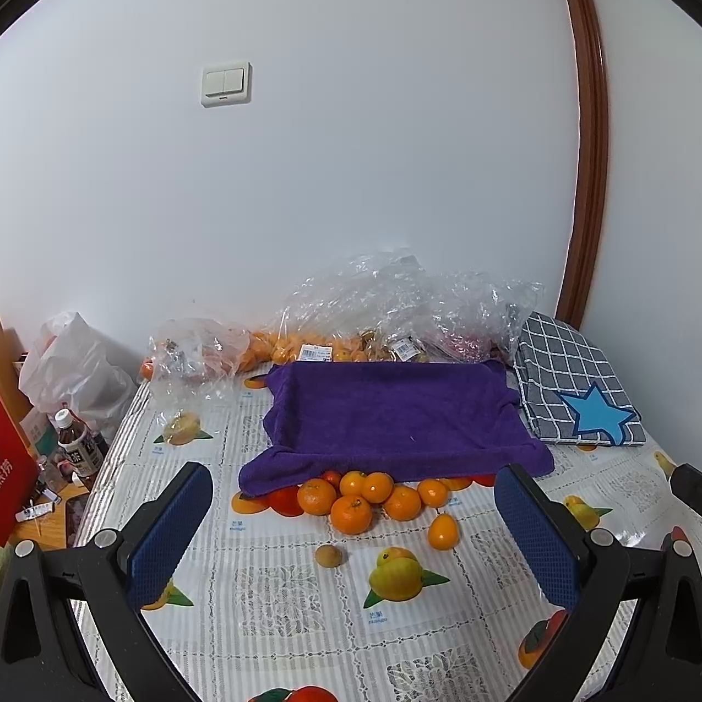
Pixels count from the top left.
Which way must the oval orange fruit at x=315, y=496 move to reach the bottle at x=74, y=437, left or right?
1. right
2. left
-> 2
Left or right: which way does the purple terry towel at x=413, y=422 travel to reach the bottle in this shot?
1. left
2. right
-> 1
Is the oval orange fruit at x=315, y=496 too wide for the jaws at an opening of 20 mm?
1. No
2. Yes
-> 2
